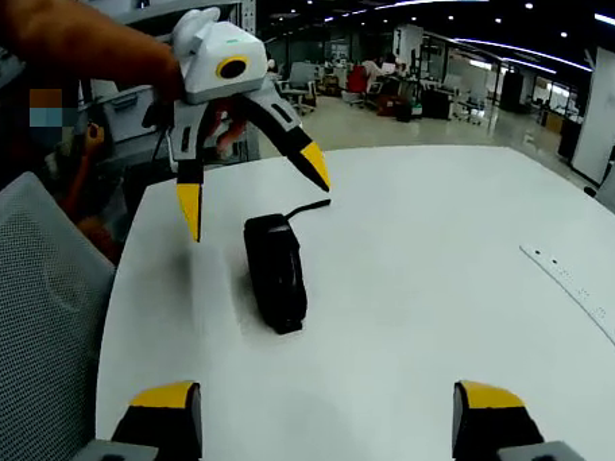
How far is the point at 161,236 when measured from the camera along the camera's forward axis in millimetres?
390

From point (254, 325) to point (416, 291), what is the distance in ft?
0.572

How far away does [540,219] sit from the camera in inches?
16.62

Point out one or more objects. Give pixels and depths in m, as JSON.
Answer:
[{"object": "tape measure", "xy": [274, 270], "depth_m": 0.236}]

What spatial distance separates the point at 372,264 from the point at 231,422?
0.230 m

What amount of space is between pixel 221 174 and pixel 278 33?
6.100 m

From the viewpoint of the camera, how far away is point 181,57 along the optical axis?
20.5 cm

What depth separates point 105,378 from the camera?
0.199 m

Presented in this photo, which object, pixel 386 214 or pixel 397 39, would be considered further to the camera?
pixel 397 39

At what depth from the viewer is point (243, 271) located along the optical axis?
0.323m

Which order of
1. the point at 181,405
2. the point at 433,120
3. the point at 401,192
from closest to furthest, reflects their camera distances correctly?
the point at 181,405 < the point at 401,192 < the point at 433,120

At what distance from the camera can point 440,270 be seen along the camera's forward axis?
31.6 centimetres

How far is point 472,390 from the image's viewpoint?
0.088 meters

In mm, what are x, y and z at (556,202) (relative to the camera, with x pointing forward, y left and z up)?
(492, -594, 82)

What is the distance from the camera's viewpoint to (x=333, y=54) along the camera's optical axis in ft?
17.428

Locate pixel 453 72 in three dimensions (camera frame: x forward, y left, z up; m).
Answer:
(4.519, -2.819, 3.248)

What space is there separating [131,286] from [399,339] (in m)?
0.316

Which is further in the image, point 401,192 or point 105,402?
point 401,192
